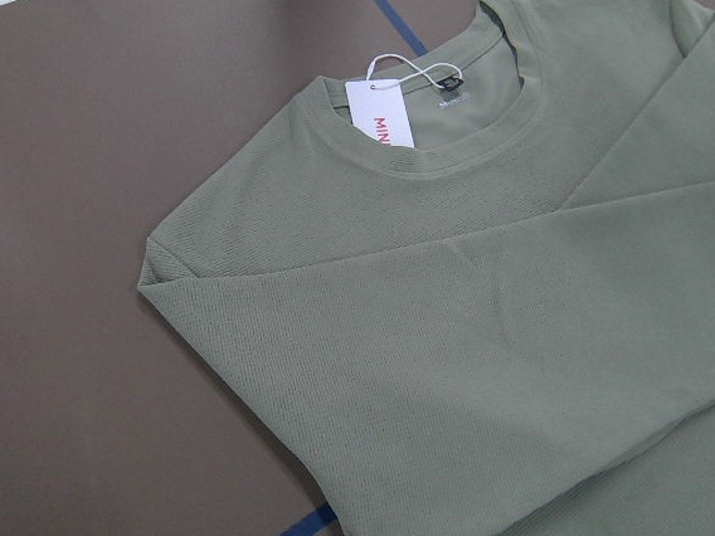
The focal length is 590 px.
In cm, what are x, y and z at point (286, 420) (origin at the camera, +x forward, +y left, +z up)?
(32.6, 4.0, -8.6)

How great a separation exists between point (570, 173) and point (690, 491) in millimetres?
222

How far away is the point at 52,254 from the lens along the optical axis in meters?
0.343

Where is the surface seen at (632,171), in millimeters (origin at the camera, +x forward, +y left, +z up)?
(436, -202, 71)

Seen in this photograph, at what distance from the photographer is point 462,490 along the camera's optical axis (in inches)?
12.66

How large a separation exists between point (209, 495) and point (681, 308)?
323 millimetres

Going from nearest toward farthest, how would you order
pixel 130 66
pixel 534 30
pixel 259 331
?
pixel 259 331
pixel 130 66
pixel 534 30

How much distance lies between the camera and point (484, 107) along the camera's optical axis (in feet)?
1.441

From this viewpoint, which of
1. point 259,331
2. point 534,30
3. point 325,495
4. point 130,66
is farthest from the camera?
point 534,30

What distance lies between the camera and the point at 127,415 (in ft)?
1.035

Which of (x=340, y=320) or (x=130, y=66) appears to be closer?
(x=340, y=320)

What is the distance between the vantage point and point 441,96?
1.433 ft

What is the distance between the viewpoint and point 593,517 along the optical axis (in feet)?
1.094

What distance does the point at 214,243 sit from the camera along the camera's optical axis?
36.1 cm

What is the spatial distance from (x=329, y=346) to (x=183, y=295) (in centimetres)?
9.2

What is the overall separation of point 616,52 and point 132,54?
375 millimetres

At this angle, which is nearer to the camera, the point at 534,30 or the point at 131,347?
the point at 131,347

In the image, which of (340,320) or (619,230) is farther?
(619,230)

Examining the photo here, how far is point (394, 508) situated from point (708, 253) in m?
0.287

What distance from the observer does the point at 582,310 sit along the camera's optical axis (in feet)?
1.262

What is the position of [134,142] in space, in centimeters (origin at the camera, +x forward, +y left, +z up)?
(38.0, 14.5, 8.1)

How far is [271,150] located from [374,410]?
18.4cm

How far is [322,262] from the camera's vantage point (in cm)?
36.9
